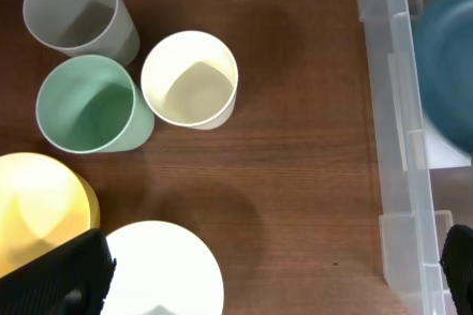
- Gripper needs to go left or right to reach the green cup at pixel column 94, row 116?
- left
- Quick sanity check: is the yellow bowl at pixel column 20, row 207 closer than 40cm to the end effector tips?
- yes
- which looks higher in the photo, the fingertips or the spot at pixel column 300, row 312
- the fingertips
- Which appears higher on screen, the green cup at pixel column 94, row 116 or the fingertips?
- the green cup at pixel column 94, row 116
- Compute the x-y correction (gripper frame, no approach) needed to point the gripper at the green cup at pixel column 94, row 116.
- left by 18cm / down by 7cm
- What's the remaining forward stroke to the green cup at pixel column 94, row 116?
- 23cm
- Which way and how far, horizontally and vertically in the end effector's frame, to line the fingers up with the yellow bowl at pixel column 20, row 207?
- left by 25cm / down by 14cm
